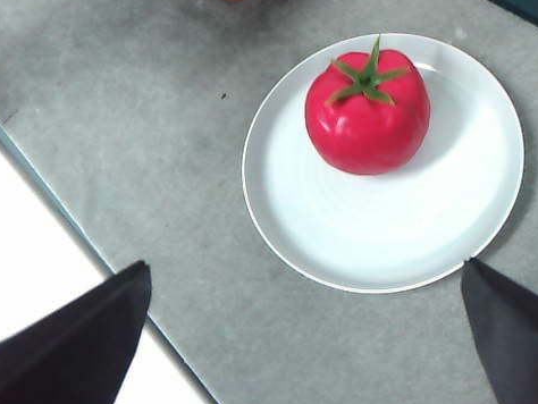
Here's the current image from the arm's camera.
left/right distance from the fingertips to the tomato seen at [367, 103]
right: 3.5 cm
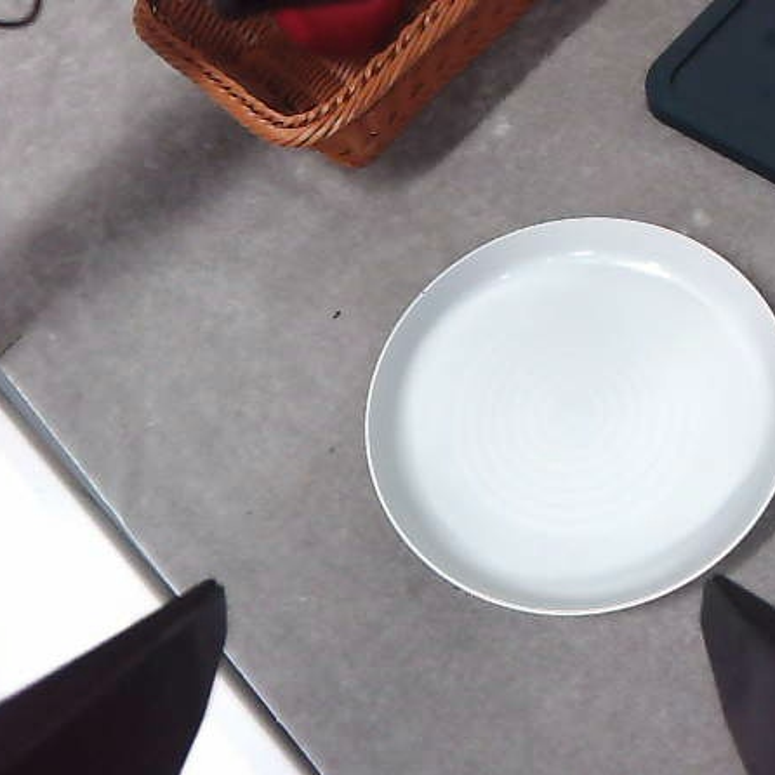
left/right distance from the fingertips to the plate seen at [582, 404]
right: 5.3 cm
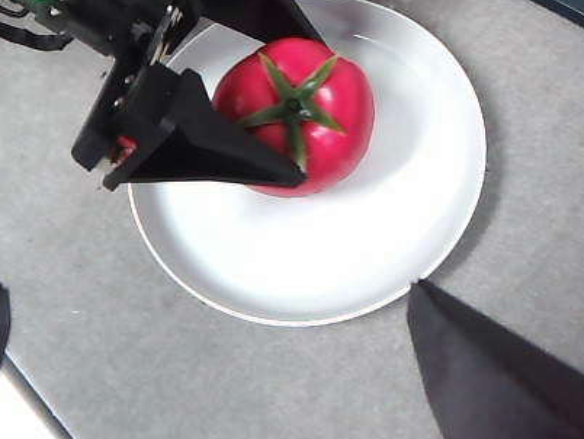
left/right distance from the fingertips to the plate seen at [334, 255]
right: 6.2 cm
